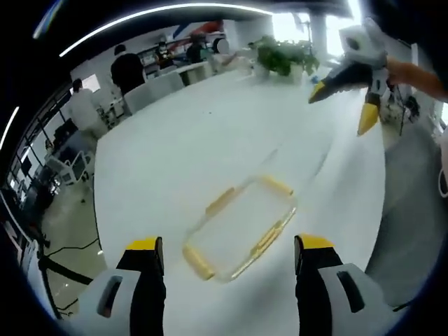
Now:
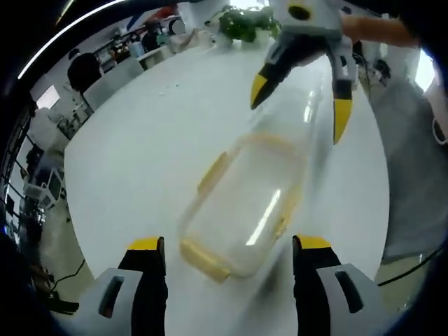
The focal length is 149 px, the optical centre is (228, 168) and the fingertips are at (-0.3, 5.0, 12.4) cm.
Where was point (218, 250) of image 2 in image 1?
[210, 257]
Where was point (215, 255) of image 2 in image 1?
[207, 261]
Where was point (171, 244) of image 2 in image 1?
[176, 245]
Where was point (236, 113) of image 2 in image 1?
[259, 146]
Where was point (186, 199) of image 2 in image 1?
[196, 215]
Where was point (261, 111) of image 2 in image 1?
[275, 153]
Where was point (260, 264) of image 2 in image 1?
[237, 276]
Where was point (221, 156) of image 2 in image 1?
[228, 190]
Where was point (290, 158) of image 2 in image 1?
[284, 201]
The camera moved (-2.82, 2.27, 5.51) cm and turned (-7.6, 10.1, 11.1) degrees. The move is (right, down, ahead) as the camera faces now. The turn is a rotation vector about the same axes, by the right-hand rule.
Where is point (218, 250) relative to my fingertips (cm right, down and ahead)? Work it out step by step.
In image 1: (210, 257)
Lens distortion: noticeable, but triangulation still works here
With the camera's turn undone = (210, 257) rotated by (7.6, -10.1, -11.1) degrees = (200, 238)
Shift in x = 200 - 218 = -18 px
Pixels from centre = 200 - 228 = -28 px
Depth = (focal length * move right - pixels from centre * move ahead) / shift = (149 * (-2.82) - (-28) * 5.51) / (-18) = (-420.18 - (-154.28)) / (-18) = -265.9 / (-18) = 14.8 cm
Right of the camera ≈ -1.2 cm
Down from the camera ≈ 9.2 cm
From the fingertips = (right, down, depth) - fingertips = (-1.2, 9.2, 14.8) - (-0.3, 5.0, 12.4) = (-0.9, 4.2, 2.4) cm
Is that point where the fingertips would close? no
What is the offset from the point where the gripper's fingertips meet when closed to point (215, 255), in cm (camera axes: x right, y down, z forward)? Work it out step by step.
In image 1: (207, 261)
Lens distortion: noticeable, but triangulation still works here
With the camera's turn undone = (207, 261) rotated by (7.6, -10.1, -11.1) degrees = (198, 242)
Shift in x = 198 - 215 = -17 px
Pixels from centre = 198 - 228 = -30 px
Depth = (focal length * move right - pixels from centre * move ahead) / shift = (149 * (-2.82) - (-30) * 5.51) / (-17) = (-420.18 - (-165.3)) / (-17) = -254.88 / (-17) = 15.0 cm
Right of the camera ≈ -1.5 cm
Down from the camera ≈ 10.0 cm
From the fingertips = (right, down, depth) - fingertips = (-1.5, 10.0, 15.0) - (-0.3, 5.0, 12.4) = (-1.2, 5.0, 2.6) cm
Is that point where the fingertips would close? no
